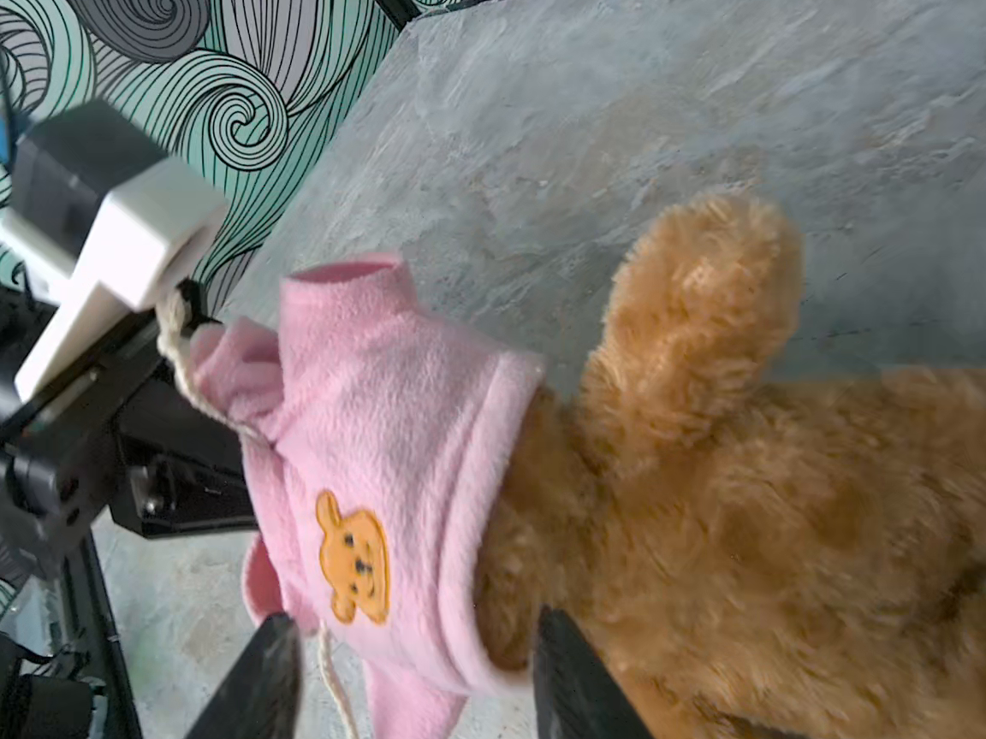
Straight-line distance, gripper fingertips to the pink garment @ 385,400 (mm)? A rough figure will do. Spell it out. ninety millimetres
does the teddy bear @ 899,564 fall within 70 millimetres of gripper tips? no
